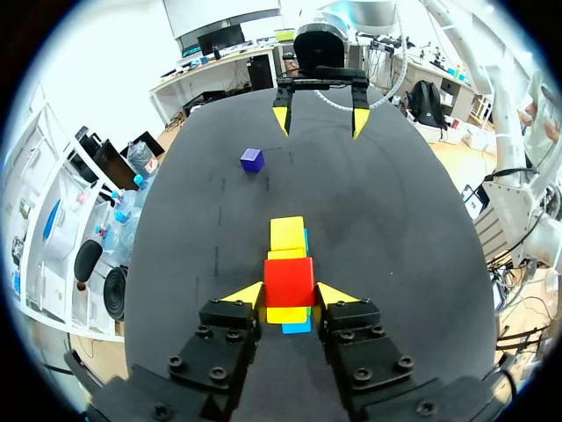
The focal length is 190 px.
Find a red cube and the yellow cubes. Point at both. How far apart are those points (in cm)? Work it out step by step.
Red cube: pixel (290, 281), depth: about 10.7 cm
Yellow cubes: pixel (287, 232), depth: about 16.5 cm
Gap across the image: about 2.5 cm
Depth gap = 16.5 - 10.7 = 5.8 cm
Distance = sqrt(gap across the image^2 + depth gap^2) = sqrt(2.5^2 + 5.8^2) = 6.3 cm
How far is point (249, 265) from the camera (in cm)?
24.5
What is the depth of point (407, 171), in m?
0.30
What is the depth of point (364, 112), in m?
0.20
